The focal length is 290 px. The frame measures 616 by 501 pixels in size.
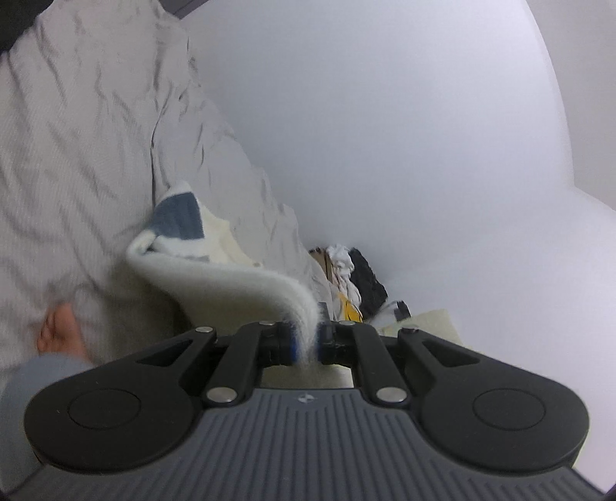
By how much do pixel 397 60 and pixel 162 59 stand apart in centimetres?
116.5

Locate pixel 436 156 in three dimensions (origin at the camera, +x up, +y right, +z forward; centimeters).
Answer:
(50.8, 71.2, 152.7)

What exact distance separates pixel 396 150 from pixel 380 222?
1.508 feet

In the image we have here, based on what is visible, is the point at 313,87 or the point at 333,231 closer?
the point at 313,87

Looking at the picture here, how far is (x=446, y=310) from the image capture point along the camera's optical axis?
1.48 m

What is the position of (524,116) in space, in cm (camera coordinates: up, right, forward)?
(80.3, 132.7, 133.8)

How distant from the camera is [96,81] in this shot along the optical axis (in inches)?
15.27

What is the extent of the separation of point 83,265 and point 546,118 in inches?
90.19

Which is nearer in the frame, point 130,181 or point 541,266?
point 130,181

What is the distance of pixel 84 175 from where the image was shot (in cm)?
34.1

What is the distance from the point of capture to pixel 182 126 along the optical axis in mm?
692

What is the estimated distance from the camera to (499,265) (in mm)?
1727

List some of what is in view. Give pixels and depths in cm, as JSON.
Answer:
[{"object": "wrinkled pale bedcover", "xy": [77, 154], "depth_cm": 33.2}]

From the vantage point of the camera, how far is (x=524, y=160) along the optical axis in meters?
1.49

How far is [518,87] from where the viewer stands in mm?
1250

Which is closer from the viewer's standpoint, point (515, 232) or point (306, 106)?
point (306, 106)

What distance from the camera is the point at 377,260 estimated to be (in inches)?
75.08

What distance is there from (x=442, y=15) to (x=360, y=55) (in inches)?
22.33
